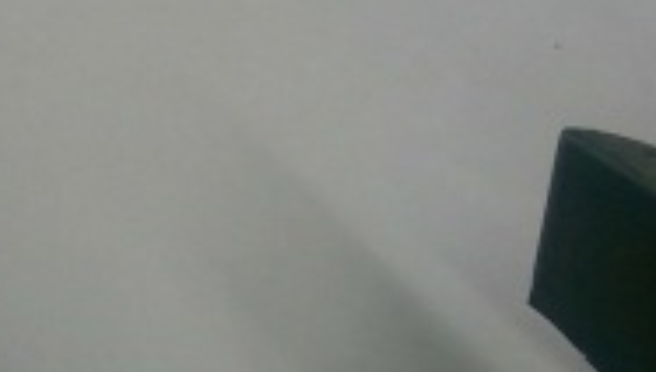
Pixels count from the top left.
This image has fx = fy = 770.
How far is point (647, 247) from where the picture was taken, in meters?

0.090

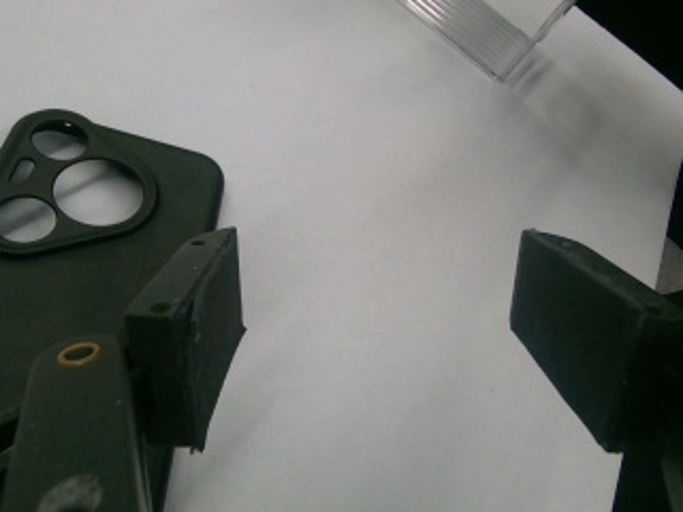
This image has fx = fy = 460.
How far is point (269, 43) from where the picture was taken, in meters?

0.259

